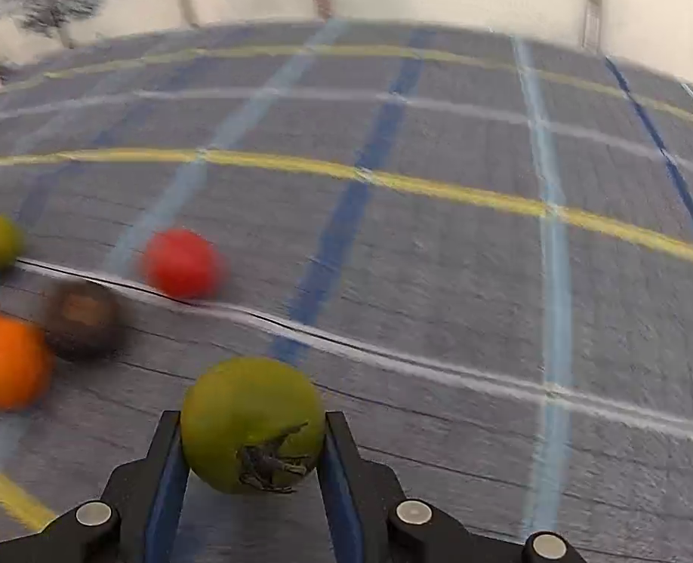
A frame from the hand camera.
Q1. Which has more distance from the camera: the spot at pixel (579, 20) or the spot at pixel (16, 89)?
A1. The spot at pixel (579, 20)

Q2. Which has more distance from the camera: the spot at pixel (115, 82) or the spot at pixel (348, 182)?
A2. The spot at pixel (115, 82)

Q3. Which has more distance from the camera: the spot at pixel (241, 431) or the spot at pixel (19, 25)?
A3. The spot at pixel (19, 25)

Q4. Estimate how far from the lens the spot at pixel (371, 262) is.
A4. 0.203 m

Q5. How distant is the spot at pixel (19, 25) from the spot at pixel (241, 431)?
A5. 1.717 m

